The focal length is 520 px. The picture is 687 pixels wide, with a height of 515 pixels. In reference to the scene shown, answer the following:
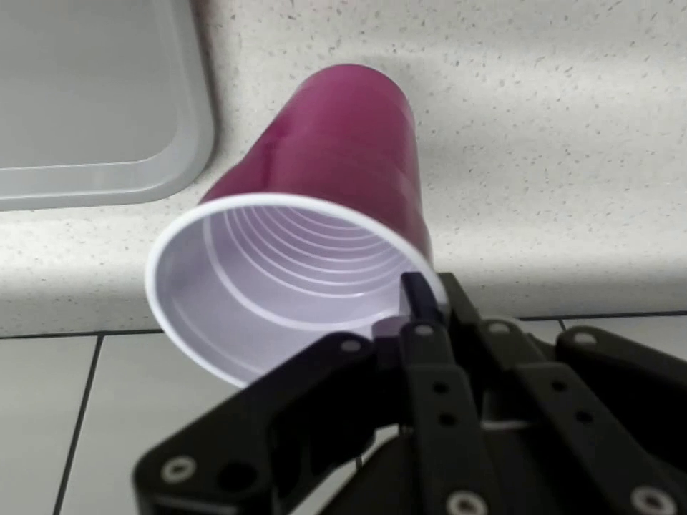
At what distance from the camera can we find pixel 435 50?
280 mm

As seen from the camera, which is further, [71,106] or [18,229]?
[18,229]

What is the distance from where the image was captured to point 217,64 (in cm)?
27.3

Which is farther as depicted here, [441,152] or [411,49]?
[441,152]

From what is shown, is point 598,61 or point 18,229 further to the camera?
point 18,229

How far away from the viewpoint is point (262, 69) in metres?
0.278

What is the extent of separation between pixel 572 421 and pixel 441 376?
0.076 ft

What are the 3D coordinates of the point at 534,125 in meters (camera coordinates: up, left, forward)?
(0.082, -0.118, 0.323)

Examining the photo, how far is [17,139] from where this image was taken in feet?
0.948

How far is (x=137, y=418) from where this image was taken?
15.29 inches

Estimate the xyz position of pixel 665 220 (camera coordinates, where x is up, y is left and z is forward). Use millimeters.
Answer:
(28, -245, 402)

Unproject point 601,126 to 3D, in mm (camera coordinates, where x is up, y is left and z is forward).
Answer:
(83, -162, 330)

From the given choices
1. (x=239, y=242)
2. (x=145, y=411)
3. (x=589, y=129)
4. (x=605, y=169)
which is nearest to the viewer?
(x=239, y=242)

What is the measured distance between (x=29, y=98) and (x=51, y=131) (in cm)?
2.1

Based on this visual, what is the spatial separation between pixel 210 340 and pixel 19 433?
0.282 metres

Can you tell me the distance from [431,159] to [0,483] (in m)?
0.360

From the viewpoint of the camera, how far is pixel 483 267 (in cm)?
42.1

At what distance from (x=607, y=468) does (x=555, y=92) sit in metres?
0.277

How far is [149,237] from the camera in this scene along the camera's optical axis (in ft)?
1.180

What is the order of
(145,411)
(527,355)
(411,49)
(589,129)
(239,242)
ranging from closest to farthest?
(527,355) < (239,242) < (411,49) < (589,129) < (145,411)

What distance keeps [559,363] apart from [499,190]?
27.4 cm

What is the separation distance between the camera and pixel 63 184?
0.305 m

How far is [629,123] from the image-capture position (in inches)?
12.99
